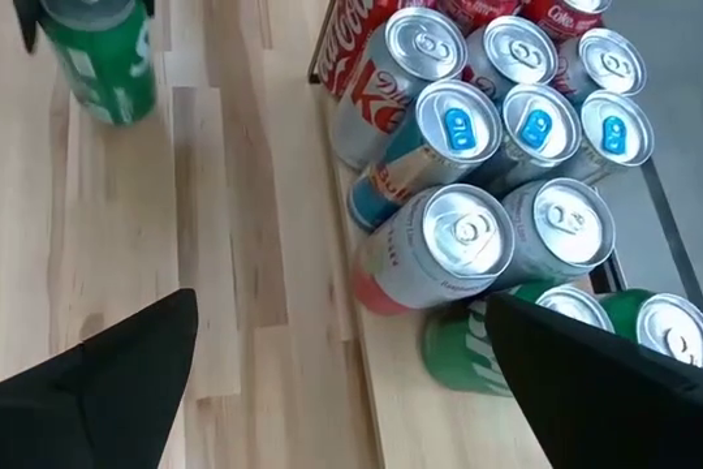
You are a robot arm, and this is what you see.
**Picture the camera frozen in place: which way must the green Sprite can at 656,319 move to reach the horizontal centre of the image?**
Left.

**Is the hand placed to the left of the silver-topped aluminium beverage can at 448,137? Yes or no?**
Yes.

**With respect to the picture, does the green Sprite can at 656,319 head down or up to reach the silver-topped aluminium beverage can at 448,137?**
Up.

